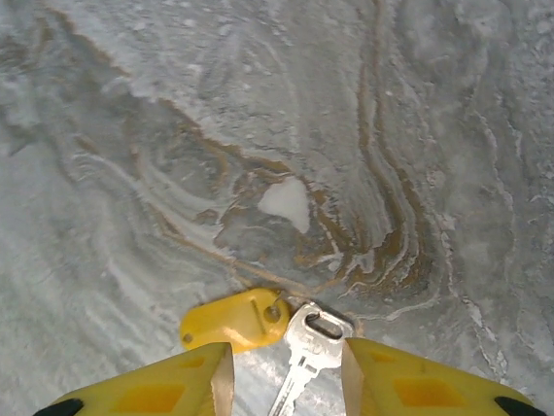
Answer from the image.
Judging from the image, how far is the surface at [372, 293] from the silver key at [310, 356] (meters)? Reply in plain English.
The Euclidean distance from the surface at [372, 293] to the silver key at [310, 356] measures 0.034 m.
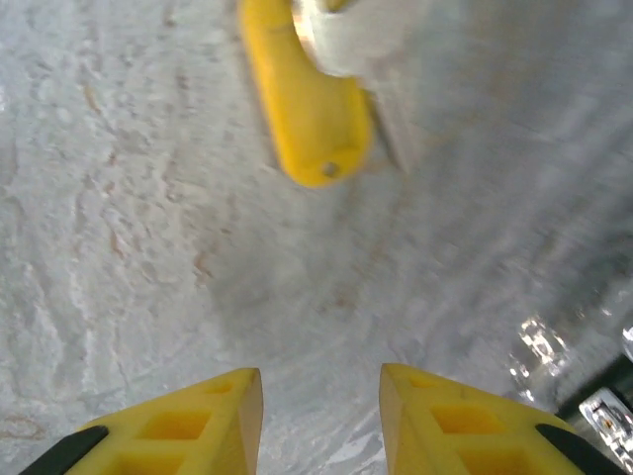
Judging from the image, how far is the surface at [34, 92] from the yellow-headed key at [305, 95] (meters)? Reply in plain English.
The Euclidean distance from the surface at [34, 92] to the yellow-headed key at [305, 95] measures 0.049 m.
